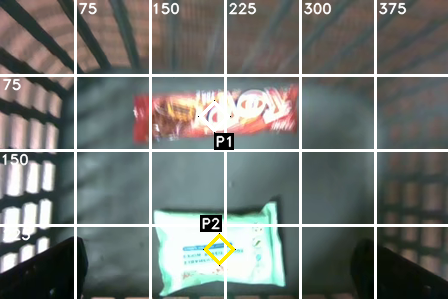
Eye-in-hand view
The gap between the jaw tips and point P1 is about 8in.
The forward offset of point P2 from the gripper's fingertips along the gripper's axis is 5in.
